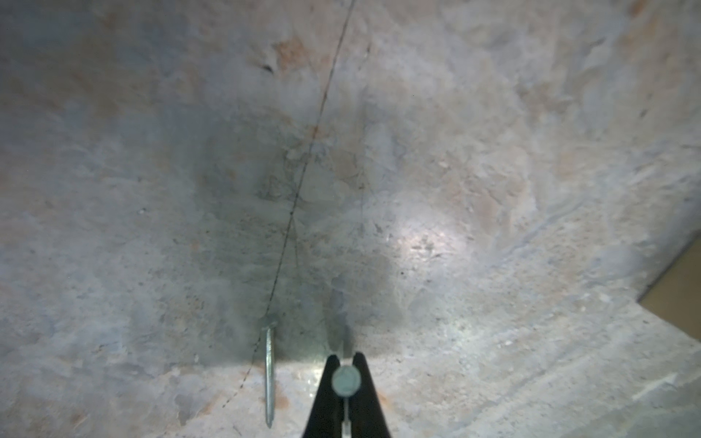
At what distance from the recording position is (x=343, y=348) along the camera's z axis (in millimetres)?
101

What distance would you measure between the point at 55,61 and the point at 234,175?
0.049 metres

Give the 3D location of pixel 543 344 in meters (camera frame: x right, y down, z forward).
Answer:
(0.086, 0.049, 0.107)

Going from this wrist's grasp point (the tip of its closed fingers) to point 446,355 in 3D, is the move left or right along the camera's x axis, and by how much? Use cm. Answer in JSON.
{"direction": "right", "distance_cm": 4.3}

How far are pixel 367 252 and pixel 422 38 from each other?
0.061m

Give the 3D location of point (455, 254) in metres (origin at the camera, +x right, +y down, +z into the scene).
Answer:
(0.039, 0.011, 0.089)

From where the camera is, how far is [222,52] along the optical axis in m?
0.064

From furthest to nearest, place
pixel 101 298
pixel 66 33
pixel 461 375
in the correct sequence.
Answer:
pixel 461 375, pixel 101 298, pixel 66 33

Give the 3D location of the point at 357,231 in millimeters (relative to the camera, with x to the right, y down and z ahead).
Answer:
(4, 2, 83)

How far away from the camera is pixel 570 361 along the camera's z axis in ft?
0.366

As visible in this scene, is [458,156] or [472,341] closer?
[458,156]

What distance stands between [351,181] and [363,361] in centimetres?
6.0

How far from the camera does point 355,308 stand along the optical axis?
94 mm

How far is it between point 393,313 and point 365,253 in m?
0.028

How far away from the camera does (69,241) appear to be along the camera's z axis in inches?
3.11

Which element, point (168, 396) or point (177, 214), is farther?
point (168, 396)

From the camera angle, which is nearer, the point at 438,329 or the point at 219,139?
the point at 219,139

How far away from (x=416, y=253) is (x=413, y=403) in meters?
0.075

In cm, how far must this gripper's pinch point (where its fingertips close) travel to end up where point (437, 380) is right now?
4.7

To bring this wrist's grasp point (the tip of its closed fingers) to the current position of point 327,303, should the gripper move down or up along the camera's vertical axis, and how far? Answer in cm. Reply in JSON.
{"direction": "up", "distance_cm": 2.2}

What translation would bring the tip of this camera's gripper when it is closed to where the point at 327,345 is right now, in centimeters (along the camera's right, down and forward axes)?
(-0.7, -0.4, 0.4)

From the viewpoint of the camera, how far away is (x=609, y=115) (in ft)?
0.244

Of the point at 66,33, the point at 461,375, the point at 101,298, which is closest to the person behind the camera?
the point at 66,33

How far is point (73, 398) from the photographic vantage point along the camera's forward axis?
0.336 ft

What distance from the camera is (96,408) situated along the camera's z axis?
10.5 centimetres

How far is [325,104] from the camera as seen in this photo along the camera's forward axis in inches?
2.73

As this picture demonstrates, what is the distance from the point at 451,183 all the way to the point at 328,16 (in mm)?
56
